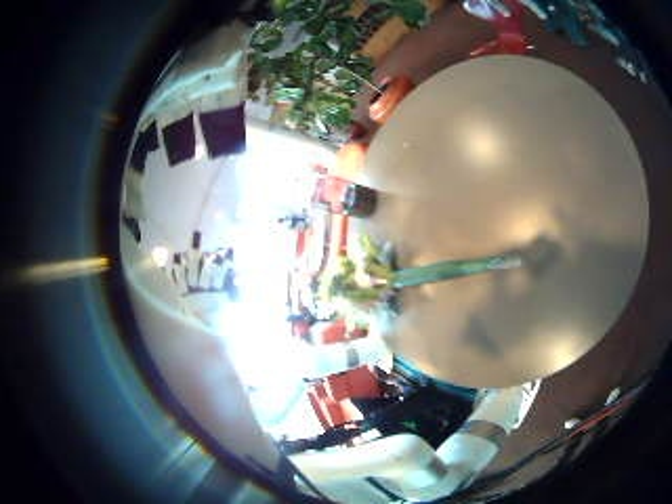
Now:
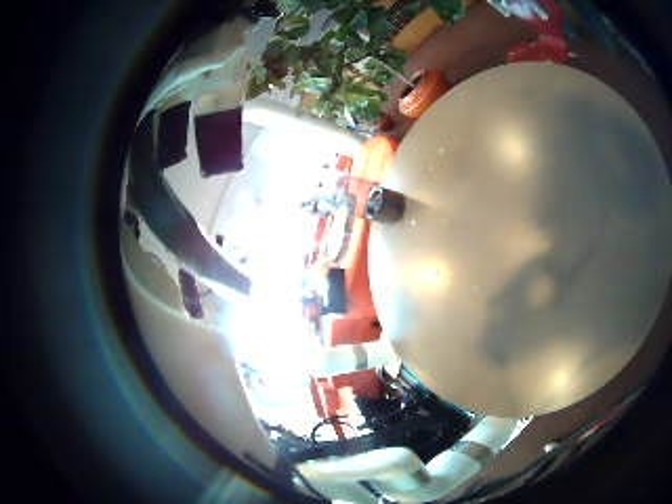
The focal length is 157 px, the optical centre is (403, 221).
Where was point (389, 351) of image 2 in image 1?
[380, 346]
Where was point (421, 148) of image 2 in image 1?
[388, 145]
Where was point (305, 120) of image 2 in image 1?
[278, 133]
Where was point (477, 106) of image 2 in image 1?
[435, 102]
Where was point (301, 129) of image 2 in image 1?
[273, 141]
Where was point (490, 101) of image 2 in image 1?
[446, 96]
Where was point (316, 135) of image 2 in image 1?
[288, 147]
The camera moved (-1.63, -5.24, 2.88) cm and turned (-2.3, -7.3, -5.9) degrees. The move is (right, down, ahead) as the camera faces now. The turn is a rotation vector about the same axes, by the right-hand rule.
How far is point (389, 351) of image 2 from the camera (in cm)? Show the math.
Same point in image 1: (380, 346)
Lens distortion: too large to triangulate
Depth ≈ 45.9 cm
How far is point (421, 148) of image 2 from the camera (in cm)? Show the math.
Same point in image 1: (388, 145)
Lens distortion: small
Corrected for the turn = (388, 145) rotated by (2.3, 7.3, 5.9) degrees = (416, 137)
Parallax in y = 137 - 148 = -11 px
Pixels from centre = 137 - 221 = -84 px
Depth = (focal length · move down - pixels from centre · move ahead) / parallax = (157 · (-5.24) - (-84) · 2.88) / (-11) = (-822.68 - (-241.92)) / (-11) = -580.76 / (-11) = 52.8 cm
